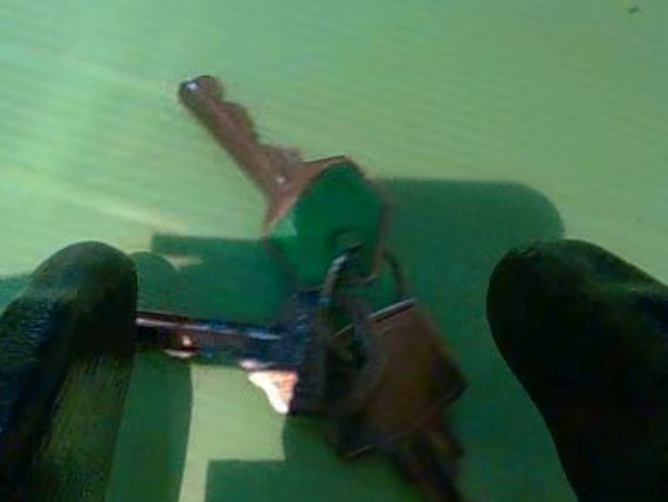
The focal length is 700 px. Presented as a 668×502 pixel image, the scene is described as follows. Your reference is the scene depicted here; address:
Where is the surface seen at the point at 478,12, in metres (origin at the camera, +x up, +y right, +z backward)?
(0.043, 0.026, -0.126)

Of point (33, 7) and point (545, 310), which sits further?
point (33, 7)

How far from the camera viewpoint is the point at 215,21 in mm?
119

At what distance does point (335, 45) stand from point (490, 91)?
0.093 ft

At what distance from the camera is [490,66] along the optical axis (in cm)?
12.5

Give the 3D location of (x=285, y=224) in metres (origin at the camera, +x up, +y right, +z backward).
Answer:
(0.004, -0.007, -0.107)

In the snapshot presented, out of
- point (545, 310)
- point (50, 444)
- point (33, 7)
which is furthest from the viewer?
point (33, 7)

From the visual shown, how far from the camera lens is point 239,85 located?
11.7cm

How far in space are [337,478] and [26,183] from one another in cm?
6.7

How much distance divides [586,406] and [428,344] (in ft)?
0.088

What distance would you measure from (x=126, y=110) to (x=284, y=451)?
2.38 inches

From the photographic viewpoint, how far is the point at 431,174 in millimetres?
118

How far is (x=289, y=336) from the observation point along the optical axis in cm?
10.2

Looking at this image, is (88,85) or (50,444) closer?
(50,444)

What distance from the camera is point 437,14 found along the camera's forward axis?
0.410ft

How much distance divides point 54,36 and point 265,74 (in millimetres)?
37

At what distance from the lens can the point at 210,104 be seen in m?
0.112

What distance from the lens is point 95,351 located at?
73 millimetres

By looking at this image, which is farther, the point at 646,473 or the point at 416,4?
the point at 416,4

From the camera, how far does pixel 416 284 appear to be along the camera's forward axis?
11.1 centimetres

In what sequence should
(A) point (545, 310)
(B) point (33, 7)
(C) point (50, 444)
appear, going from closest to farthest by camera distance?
(C) point (50, 444) → (A) point (545, 310) → (B) point (33, 7)

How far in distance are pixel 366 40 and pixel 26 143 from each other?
6.1 cm

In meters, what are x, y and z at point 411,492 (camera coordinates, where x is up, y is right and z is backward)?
(-0.035, 0.011, -0.103)
